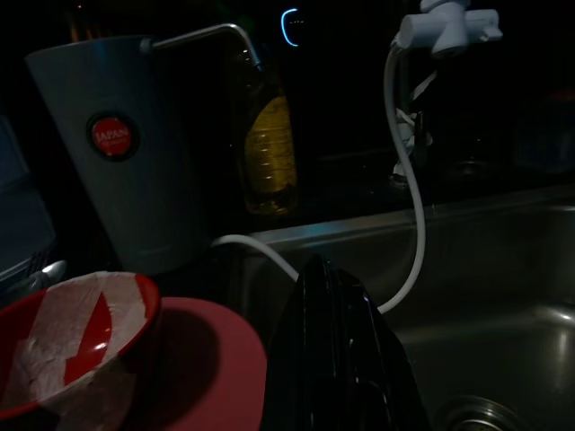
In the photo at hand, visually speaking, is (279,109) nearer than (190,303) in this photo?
No

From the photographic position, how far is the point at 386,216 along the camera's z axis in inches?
20.22

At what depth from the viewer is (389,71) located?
15.21 inches

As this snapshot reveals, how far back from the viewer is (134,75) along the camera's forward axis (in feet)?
1.085

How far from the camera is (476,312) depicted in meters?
0.555

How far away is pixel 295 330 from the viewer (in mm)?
79

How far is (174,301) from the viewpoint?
0.324 metres

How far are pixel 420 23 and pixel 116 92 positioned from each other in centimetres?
27.4

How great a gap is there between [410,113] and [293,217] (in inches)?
8.81

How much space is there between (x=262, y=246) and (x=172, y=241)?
4.54 inches

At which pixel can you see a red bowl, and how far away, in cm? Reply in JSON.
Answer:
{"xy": [72, 341], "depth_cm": 27.2}

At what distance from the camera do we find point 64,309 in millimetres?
268

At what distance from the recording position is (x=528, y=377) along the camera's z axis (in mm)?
474

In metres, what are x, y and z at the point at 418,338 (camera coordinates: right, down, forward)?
(0.190, 0.186, 0.540)

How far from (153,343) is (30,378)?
0.110 meters

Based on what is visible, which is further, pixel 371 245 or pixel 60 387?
pixel 371 245

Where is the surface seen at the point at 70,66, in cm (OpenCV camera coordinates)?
(-19.0, -12.6, 31.3)

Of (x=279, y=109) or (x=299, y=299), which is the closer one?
(x=299, y=299)
